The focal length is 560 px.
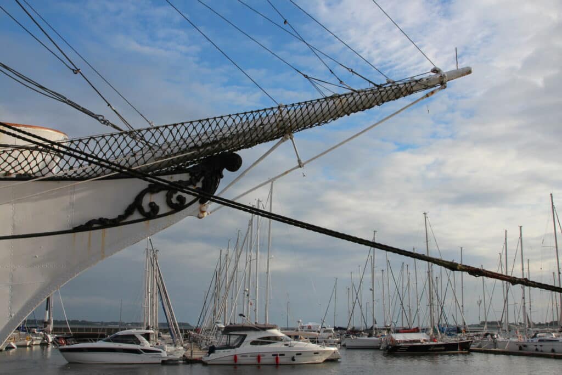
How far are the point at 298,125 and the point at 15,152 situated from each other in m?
5.18

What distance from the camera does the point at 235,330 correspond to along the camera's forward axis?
116 feet

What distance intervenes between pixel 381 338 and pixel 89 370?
3596 cm

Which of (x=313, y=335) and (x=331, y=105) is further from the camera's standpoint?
(x=313, y=335)

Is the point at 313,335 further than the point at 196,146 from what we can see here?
Yes

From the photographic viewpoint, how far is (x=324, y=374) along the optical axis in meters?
32.2

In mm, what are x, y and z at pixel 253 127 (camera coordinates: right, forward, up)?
(-521, 10672, 1158)

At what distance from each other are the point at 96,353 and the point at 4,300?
97.7 feet

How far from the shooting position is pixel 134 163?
10.2 m

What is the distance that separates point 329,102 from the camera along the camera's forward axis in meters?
10.9

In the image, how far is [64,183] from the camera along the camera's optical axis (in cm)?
982

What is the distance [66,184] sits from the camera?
32.2 ft

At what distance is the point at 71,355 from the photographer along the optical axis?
121 ft

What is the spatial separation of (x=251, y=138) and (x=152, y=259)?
115 feet

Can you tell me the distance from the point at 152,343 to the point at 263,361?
994cm

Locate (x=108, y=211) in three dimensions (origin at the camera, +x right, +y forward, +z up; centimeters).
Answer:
(-307, 989, -43)

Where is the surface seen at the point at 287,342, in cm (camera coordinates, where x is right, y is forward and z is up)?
(44, 3550, -991)

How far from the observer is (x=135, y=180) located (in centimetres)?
1005

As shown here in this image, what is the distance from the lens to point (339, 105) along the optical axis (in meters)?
10.9

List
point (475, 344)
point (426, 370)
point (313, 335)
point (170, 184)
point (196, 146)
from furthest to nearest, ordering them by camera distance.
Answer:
point (475, 344) → point (313, 335) → point (426, 370) → point (196, 146) → point (170, 184)

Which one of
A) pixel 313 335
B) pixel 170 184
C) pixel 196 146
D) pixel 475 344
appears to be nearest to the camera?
pixel 170 184

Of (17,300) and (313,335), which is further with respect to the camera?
(313,335)

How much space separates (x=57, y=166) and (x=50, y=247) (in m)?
1.52
